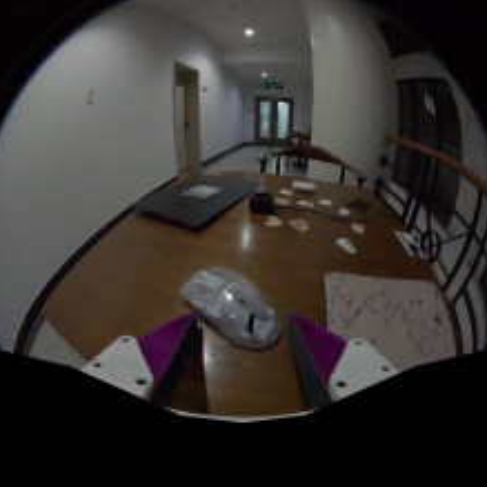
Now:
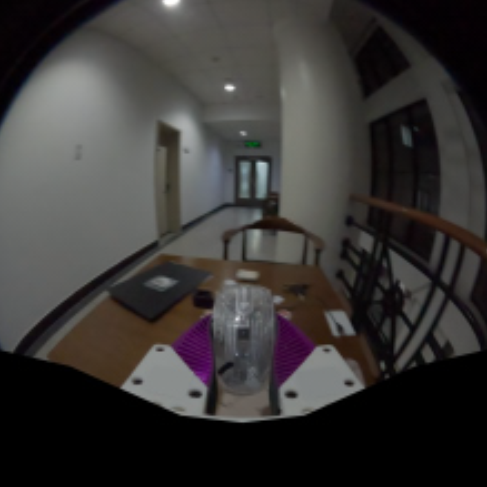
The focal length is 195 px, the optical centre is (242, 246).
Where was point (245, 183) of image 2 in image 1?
[266, 123]
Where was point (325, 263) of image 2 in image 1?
hidden
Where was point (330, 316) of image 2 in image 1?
[401, 236]
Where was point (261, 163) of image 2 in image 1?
[282, 104]
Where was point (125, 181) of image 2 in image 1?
[142, 118]
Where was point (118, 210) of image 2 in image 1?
[136, 147]
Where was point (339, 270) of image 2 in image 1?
hidden
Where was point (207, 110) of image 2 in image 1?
[225, 52]
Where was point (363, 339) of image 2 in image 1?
hidden
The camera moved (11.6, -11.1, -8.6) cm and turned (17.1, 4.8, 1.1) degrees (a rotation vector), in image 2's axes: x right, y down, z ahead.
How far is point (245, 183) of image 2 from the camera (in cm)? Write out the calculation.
Same point in image 1: (266, 123)
Lens distortion: too large to triangulate
Depth by eye ≈ 659.6 cm
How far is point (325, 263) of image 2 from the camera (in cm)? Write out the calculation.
Same point in image 1: hidden, so can't triangulate
Depth by eye ≈ 157.7 cm
